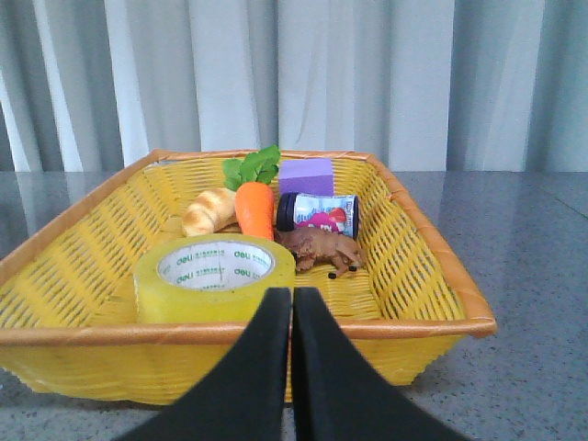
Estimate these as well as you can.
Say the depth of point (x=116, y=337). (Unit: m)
I'd say 0.209 m.
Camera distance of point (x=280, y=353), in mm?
Somewhere near 81 mm.
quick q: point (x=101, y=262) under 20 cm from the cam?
no
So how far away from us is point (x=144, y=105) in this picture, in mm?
Somewhere near 746 mm.
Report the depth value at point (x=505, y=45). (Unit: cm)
65.6 cm or so.
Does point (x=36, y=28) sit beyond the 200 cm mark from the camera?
no
